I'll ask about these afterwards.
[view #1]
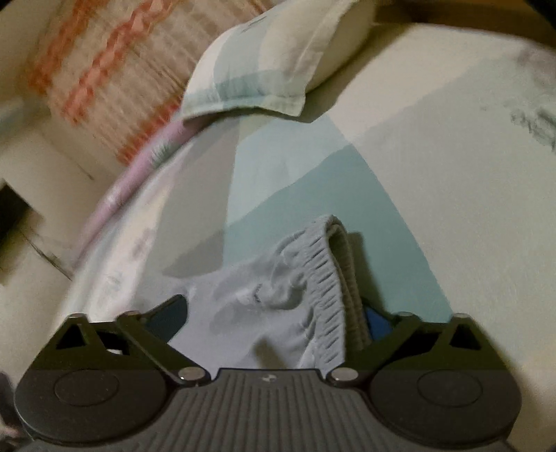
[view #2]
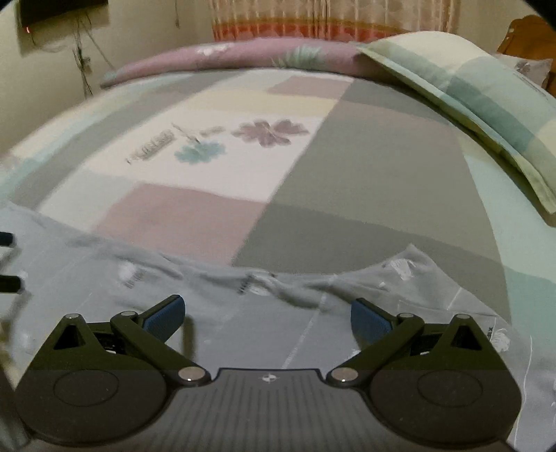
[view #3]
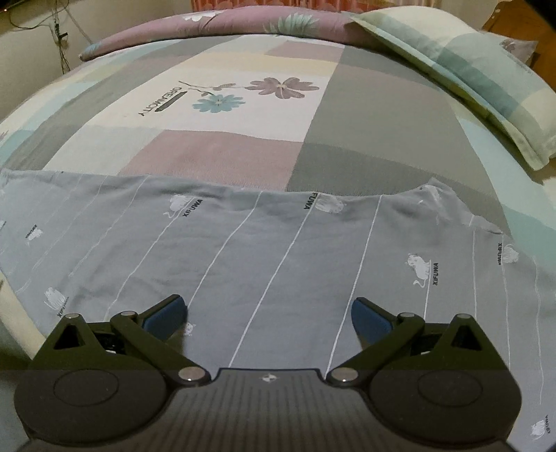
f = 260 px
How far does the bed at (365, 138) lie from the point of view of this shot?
265 millimeters
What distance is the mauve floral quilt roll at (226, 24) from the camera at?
674 millimeters
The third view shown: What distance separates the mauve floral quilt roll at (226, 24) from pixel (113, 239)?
915 millimeters
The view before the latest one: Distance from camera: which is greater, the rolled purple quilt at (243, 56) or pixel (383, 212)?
The rolled purple quilt at (243, 56)
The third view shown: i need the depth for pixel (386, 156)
244 millimeters
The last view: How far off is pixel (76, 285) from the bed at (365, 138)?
314 millimeters
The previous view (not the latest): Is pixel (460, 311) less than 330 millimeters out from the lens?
Yes
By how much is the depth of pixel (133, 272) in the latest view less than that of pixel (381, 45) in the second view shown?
383 millimeters
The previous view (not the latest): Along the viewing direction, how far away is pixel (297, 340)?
148 millimeters
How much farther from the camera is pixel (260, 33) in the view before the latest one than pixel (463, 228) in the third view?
1711 millimeters
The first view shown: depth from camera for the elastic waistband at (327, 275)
127 millimeters
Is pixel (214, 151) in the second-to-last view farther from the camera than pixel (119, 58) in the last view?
No
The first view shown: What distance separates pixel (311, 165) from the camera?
266 millimeters
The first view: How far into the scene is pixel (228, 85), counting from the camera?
506 millimeters
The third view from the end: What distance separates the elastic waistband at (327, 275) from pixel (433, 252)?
65 millimeters
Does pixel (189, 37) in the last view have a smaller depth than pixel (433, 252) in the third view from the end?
No
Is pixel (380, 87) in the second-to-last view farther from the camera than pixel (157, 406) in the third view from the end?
Yes
